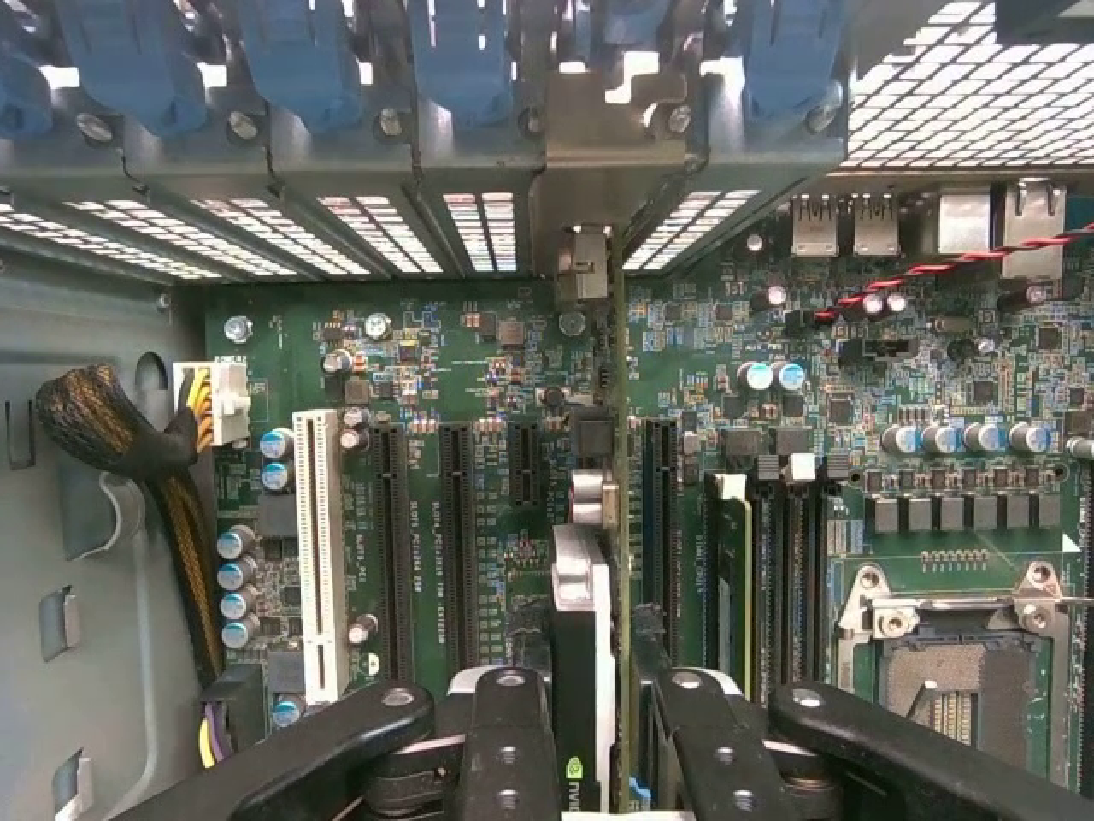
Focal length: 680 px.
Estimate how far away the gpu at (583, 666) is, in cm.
13.2
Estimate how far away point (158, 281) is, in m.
0.18
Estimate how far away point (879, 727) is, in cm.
9.0
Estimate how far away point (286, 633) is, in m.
0.21
